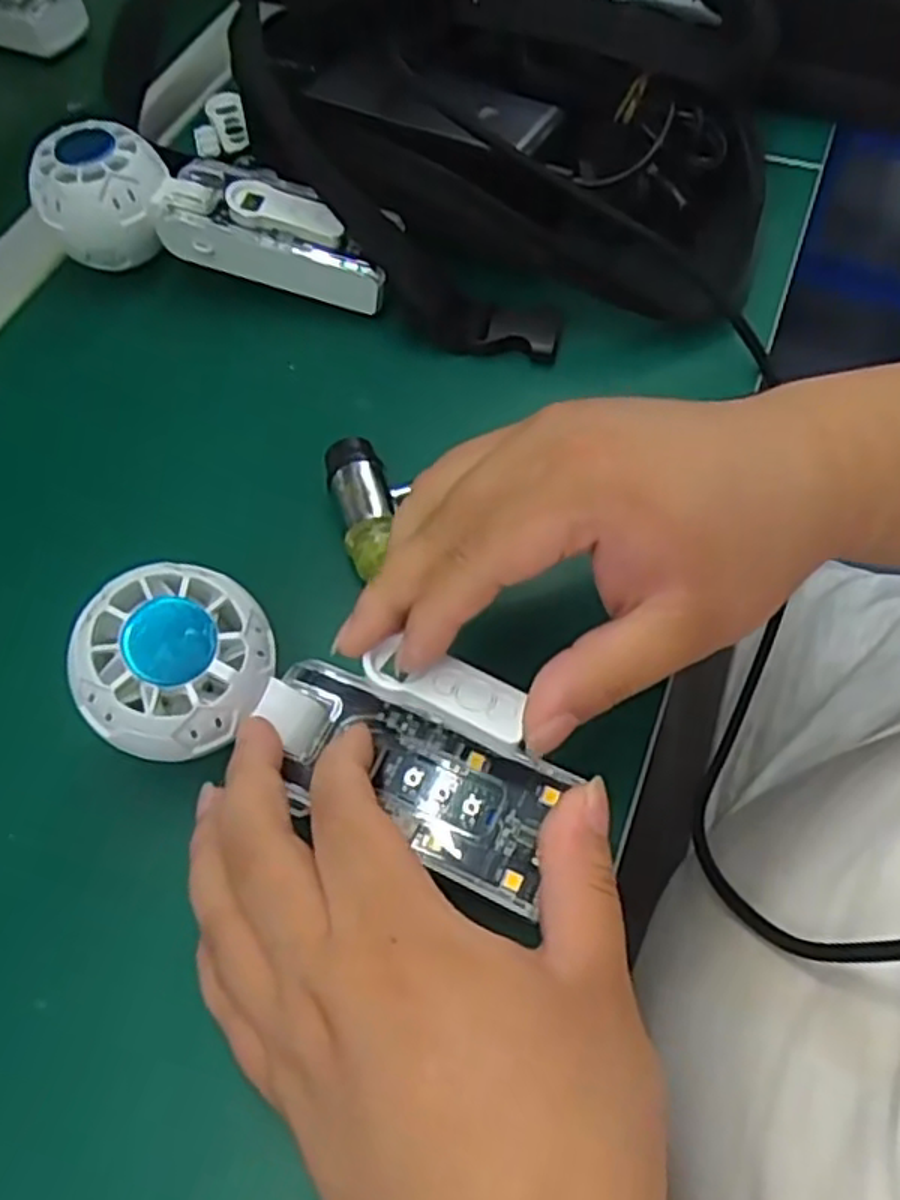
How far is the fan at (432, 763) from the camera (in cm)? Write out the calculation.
Opposite edges: (74, 620), (547, 816)
Actual span ≈ 16.3 cm
Span in the image = √((547 - 74)² + (816 - 620)²) = 512 px
Focal length ≈ 870 px
Distance = focal length × actual span / span in the image = 870 × 16.3 / 512 = 27.7 cm
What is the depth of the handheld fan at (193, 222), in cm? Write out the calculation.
Opposite edges: (27, 171), (384, 286)
Actual span ≈ 18.0 cm
Span in the image = √((384 - 27)² + (286 - 171)²) = 375 px
Distance = focal length × actual span / span in the image = 870 × 18.0 / 375 = 41.8 cm
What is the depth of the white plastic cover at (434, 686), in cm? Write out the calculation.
Opposite edges: (363, 657), (522, 730)
Actual span ≈ 5.3 cm
Span in the image = √((522 - 363)² + (730 - 657)²) = 175 px
Distance = focal length × actual span / span in the image = 870 × 5.3 / 175 = 26.3 cm
